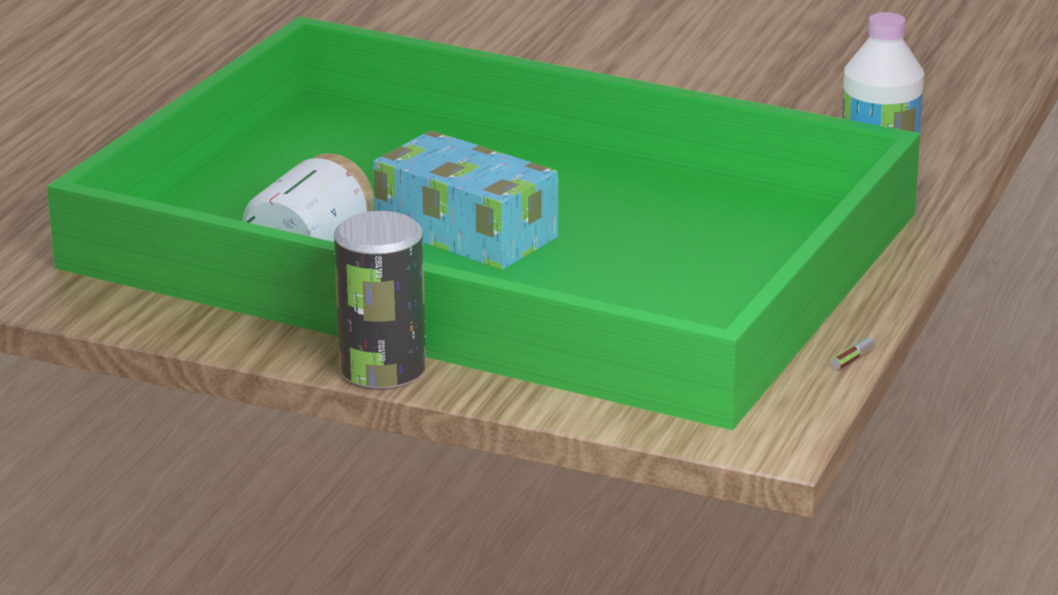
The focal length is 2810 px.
Tell me the distance from the camera to the box located at (469, 197).

Its depth is about 2.28 m.

Not the pixel distance, the real one: how far is the spot at pixel (151, 54) from the can located at (380, 299)?

I get 0.71 m.

please estimate depth for the spot at pixel (927, 187)

Approximately 2.42 m.

From this vantage point, how far off is the can located at (380, 299)?

That's 2.08 m.

i need the depth for the battery located at (852, 354)

I'd say 2.15 m.

What's the camera depth reading for the spot at pixel (798, 273)?

Estimated at 2.13 m.

Can you measure the box located at (469, 197) to the battery located at (852, 354)?

roughly 0.35 m

Straight-line distance, the spot at pixel (798, 273) to the spot at pixel (927, 187)?

About 0.34 m, straight-line.

